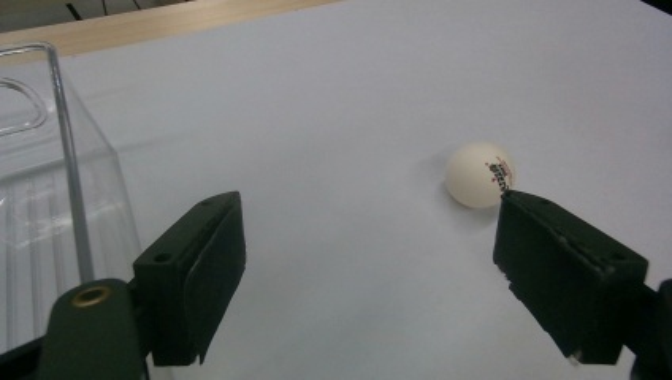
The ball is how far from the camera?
7.5 inches
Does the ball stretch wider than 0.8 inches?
Yes
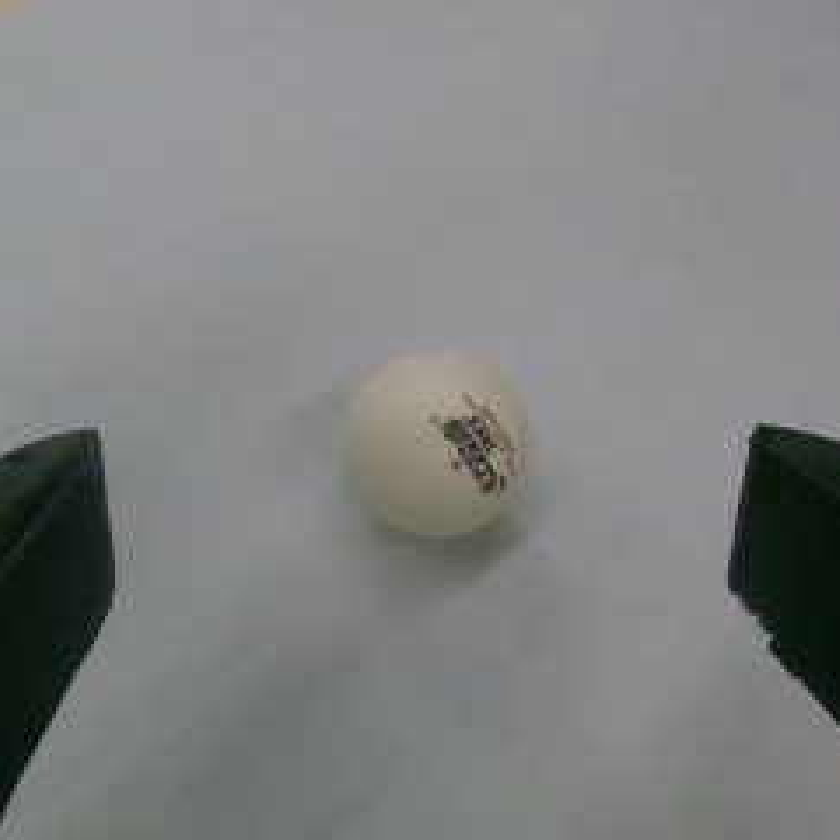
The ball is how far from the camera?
5.7 inches
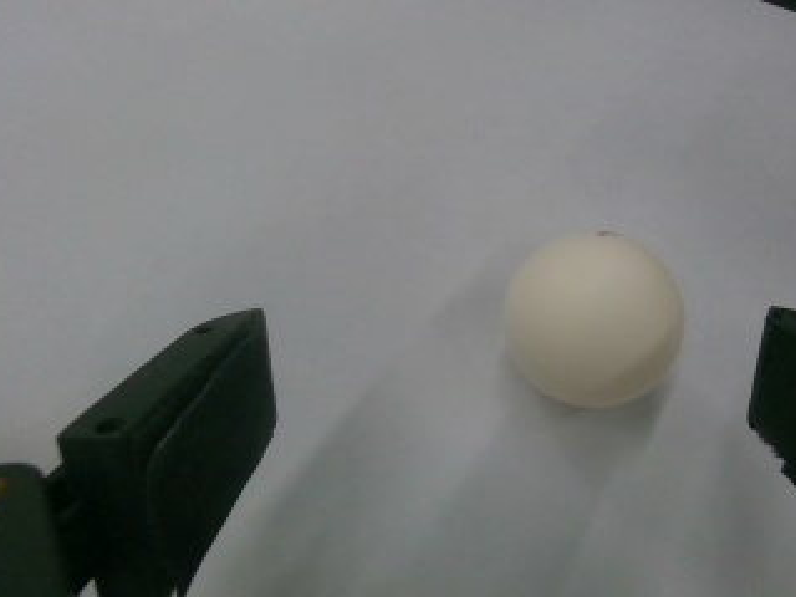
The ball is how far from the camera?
4.3 inches
